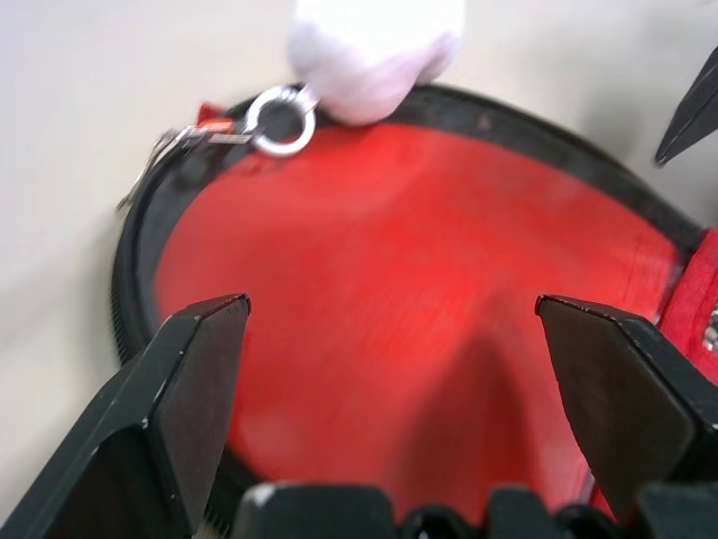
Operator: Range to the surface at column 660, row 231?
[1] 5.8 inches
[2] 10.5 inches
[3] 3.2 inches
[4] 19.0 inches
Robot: [1]
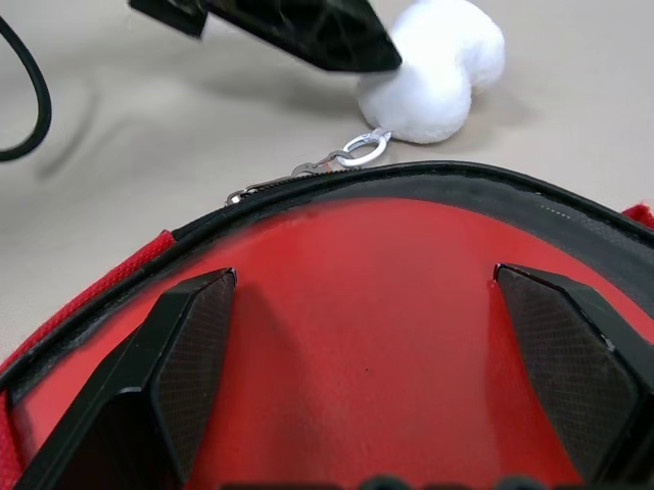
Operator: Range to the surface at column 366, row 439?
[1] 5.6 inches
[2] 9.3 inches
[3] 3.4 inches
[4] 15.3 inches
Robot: [3]
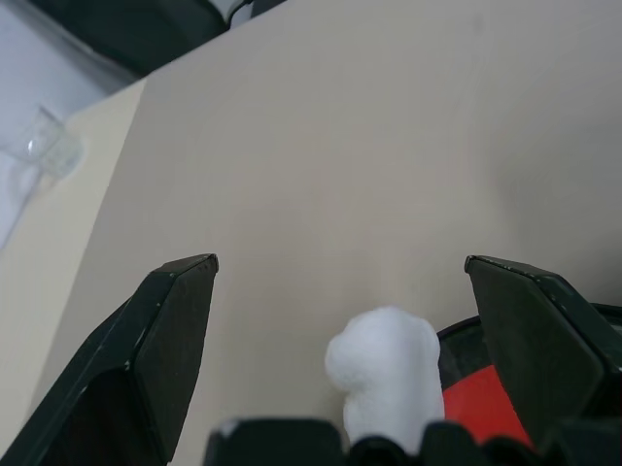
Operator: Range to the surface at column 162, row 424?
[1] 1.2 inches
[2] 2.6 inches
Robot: [2]
